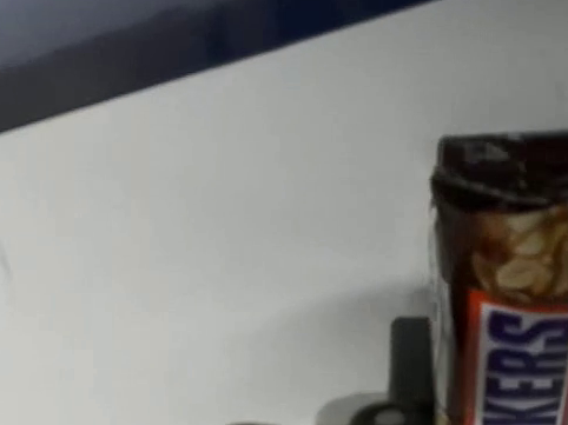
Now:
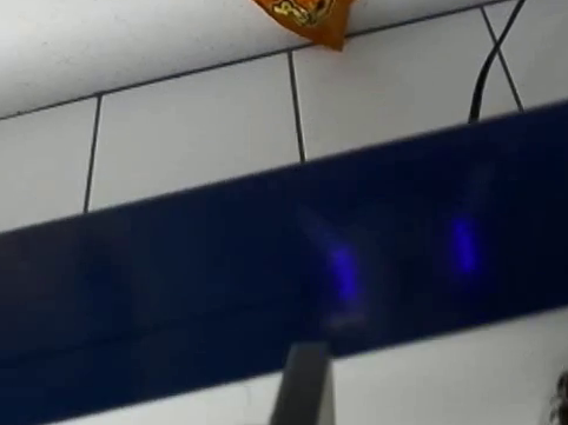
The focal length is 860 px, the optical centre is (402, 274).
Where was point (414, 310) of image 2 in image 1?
[209, 43]
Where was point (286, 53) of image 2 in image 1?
hidden
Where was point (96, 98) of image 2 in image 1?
hidden
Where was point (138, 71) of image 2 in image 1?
hidden
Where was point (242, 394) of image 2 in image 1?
out of view
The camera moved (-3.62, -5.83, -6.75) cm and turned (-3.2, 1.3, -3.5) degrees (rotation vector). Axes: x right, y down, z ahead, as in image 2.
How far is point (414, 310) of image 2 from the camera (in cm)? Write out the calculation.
In image 1: (209, 43)
Lens distortion: small
Corrected for the turn = (209, 43) rotated by (3.2, -1.3, 3.5) degrees = (201, -23)
Disparity in y = -23 - 310 = -333 px
Pixels from centre = -23 - 274 = -297 px
Depth = (focal length * move down - pixels from centre * move ahead) / disparity = (860 * (-5.83) - (-297) * (-6.75)) / (-333) = (-5013.8 - 2004.75) / (-333) = -7018.55 / (-333) = 21.1 cm
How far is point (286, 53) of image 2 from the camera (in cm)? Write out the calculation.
In image 1: hidden, so can't triangulate
Depth ≈ 88.5 cm
